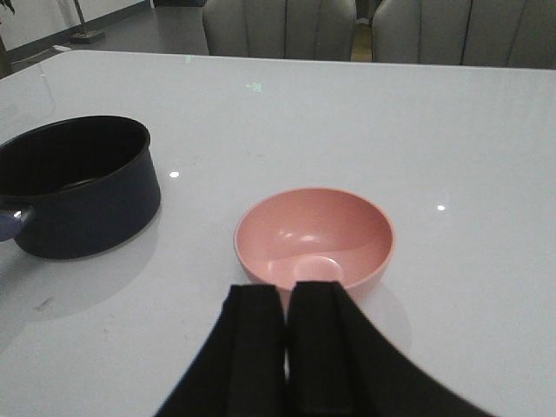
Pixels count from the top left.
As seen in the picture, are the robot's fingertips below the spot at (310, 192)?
Yes.
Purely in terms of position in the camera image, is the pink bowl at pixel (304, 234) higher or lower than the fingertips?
The pink bowl at pixel (304, 234) is higher in the camera image.
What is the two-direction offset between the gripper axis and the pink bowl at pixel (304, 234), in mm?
To center the pink bowl at pixel (304, 234) on the tool axis, the gripper moves 23 mm right and 107 mm down.
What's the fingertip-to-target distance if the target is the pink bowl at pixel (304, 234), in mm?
The pink bowl at pixel (304, 234) sits 299 mm from the gripper's fingertips.
